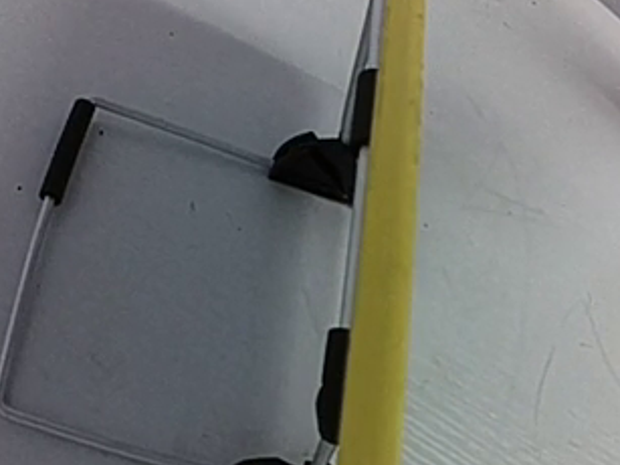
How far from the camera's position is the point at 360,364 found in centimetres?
6.5

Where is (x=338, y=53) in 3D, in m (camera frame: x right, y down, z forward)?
(0.017, -0.109, 0.412)

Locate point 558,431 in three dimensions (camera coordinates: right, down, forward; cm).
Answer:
(13.3, 10.5, 34.0)

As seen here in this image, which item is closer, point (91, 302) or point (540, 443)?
point (91, 302)

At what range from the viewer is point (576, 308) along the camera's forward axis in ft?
1.286

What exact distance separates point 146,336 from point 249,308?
0.162 feet

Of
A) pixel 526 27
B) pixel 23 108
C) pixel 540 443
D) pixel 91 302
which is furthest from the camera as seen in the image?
pixel 526 27

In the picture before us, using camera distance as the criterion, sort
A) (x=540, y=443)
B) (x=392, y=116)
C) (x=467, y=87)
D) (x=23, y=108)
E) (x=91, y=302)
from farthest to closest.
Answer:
1. (x=467, y=87)
2. (x=540, y=443)
3. (x=23, y=108)
4. (x=91, y=302)
5. (x=392, y=116)

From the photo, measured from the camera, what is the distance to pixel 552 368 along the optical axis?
14.18 inches

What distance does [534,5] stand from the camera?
55.7 centimetres

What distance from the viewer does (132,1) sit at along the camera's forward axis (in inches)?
14.39

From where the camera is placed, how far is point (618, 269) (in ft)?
1.409

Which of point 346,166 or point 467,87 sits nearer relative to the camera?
point 346,166

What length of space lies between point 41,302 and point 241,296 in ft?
0.289

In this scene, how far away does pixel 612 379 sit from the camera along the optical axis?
37.7cm

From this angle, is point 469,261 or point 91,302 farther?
point 469,261

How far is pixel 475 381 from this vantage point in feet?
1.095

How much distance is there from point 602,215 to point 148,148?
309 millimetres

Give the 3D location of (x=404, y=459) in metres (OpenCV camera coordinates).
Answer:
(0.043, 0.102, 0.296)

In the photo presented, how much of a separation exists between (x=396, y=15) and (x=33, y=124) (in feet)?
0.834

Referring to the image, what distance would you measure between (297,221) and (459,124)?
0.491ft

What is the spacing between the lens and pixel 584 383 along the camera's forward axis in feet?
1.199

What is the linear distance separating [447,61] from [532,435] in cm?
25.6
